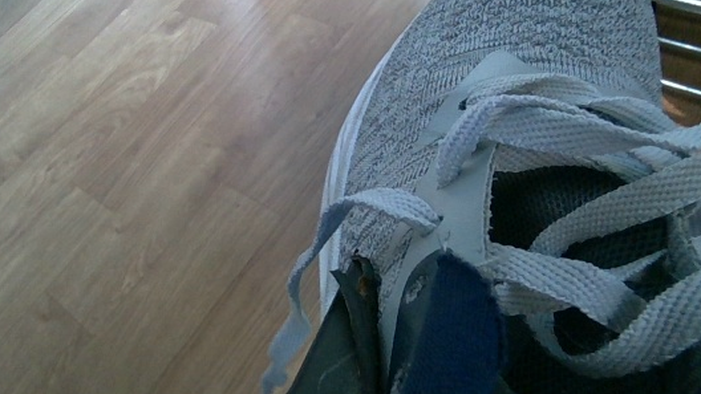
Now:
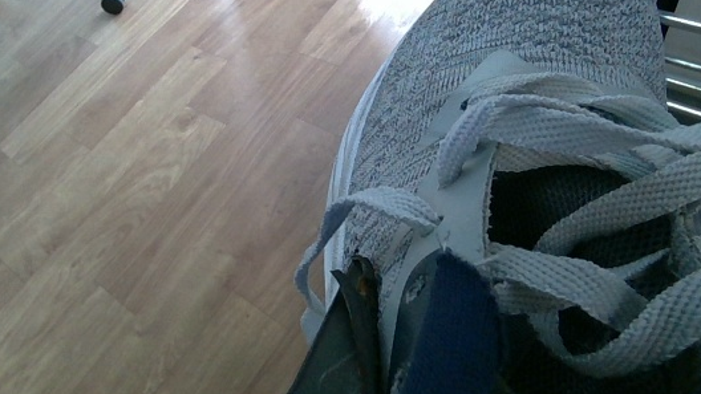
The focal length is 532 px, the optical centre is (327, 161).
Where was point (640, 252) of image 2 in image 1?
on the gripper
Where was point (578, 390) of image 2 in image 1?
on the gripper
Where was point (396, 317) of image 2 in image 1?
on the gripper
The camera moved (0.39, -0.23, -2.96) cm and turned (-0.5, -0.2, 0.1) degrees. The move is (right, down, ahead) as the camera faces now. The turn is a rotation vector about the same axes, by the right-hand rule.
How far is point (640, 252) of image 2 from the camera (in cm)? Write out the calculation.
In image 1: it moves with the camera, so can't triangulate
Estimated depth: about 9.2 cm
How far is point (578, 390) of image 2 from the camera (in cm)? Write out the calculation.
In image 1: it moves with the camera, so can't triangulate
Estimated depth: about 8.7 cm
